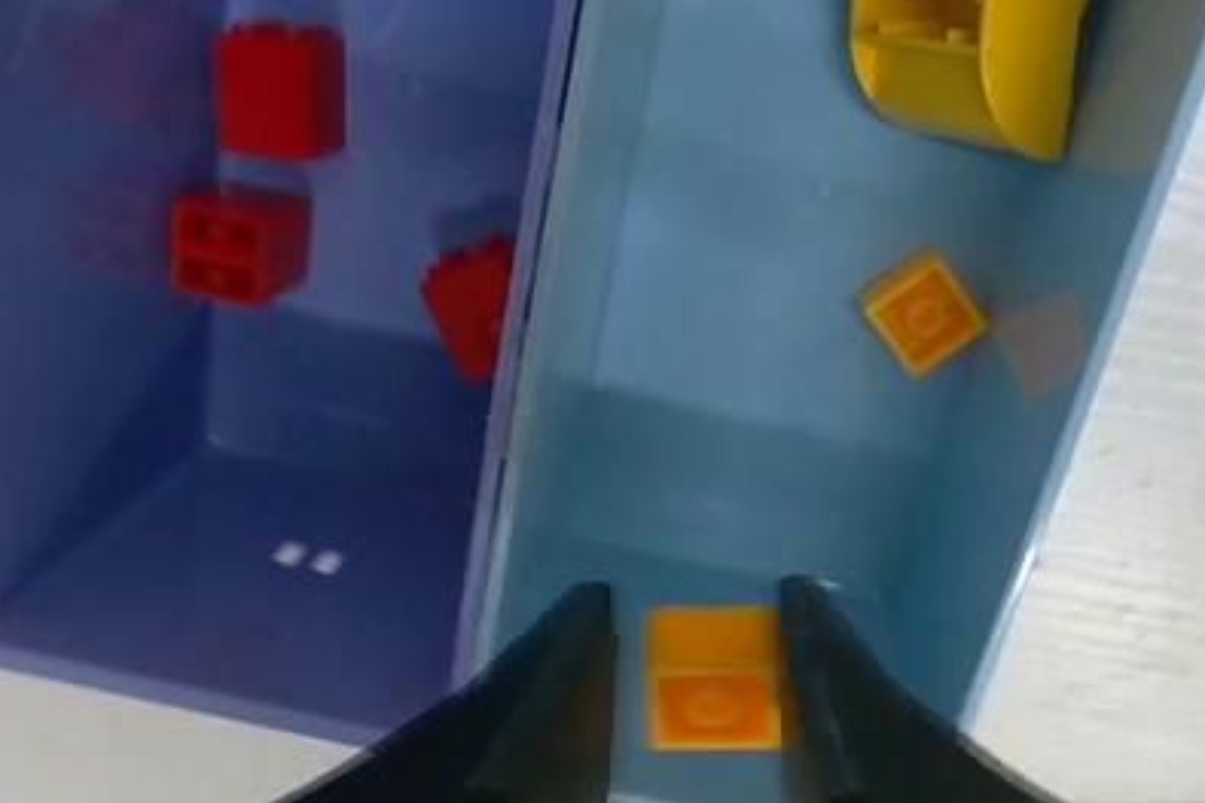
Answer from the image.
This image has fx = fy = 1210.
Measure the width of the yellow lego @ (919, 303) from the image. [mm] 16 mm
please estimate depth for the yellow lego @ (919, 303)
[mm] 211 mm
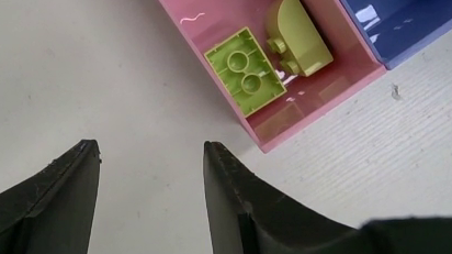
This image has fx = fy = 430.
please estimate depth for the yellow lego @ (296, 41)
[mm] 249 mm
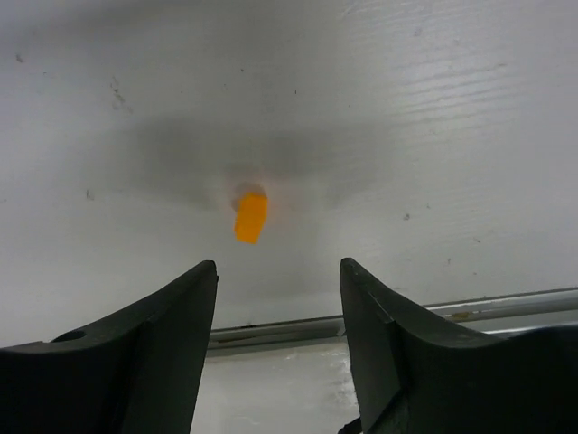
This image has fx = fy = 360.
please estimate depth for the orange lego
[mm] 156 mm
